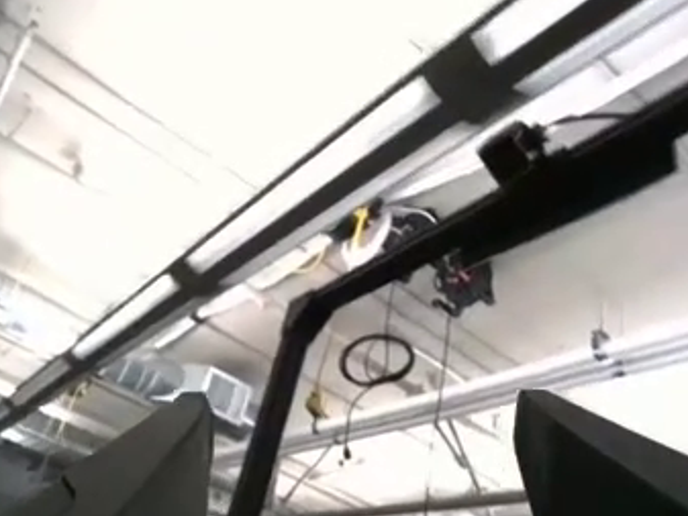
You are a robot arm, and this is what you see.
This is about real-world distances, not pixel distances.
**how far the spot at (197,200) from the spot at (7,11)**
Measured point to point, the spot at (197,200) and the spot at (7,11) are 0.97 m apart.

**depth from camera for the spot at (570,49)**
The camera is separated from the spot at (570,49) by 1.14 m.

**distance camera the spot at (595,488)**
The spot at (595,488) is at a depth of 0.08 m.

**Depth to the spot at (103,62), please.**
The photo places the spot at (103,62) at a depth of 2.31 m.

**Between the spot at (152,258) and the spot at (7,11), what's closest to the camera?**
Of the spot at (7,11) and the spot at (152,258), the one nearer the lens is the spot at (7,11).

